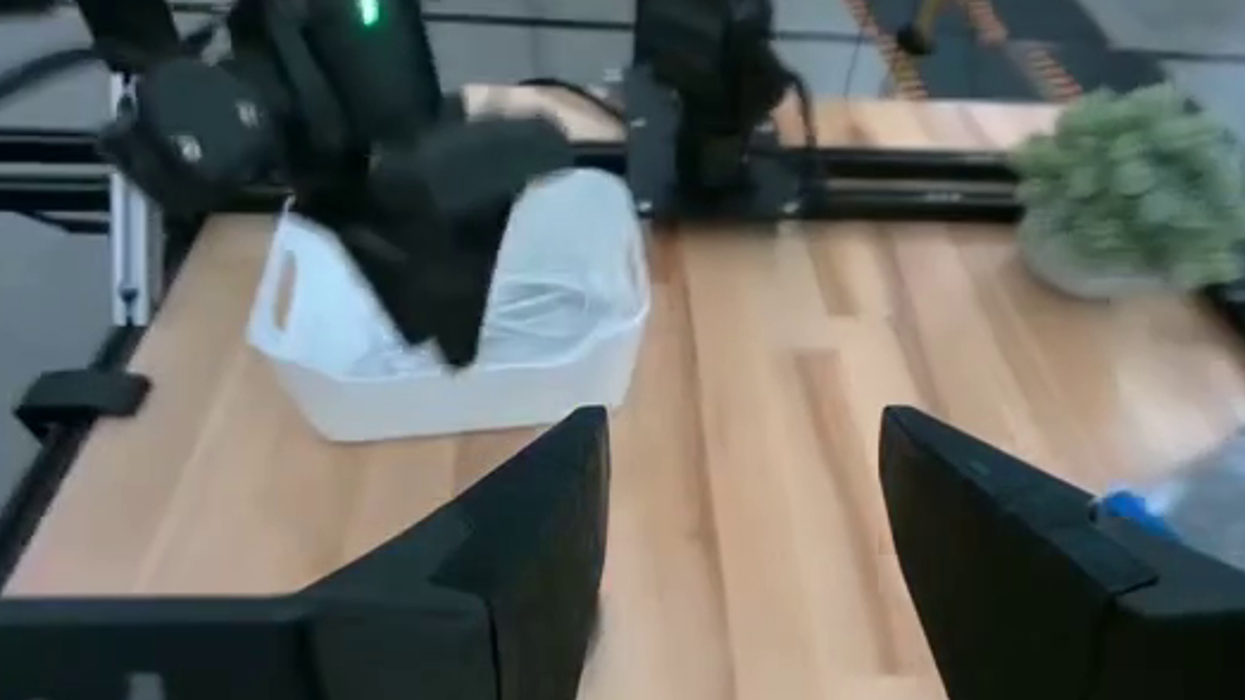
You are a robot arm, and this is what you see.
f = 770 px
Input: For my lab report, what is the width of the small green plant?
Output: The physical width of the small green plant comes out to 14.5 centimetres.
Input: how far apart the shallow white plastic bin @ (372,389) and the small green plant @ (1141,175)
Output: In the real scene, the shallow white plastic bin @ (372,389) and the small green plant @ (1141,175) are separated by 45.8 centimetres, point to point.
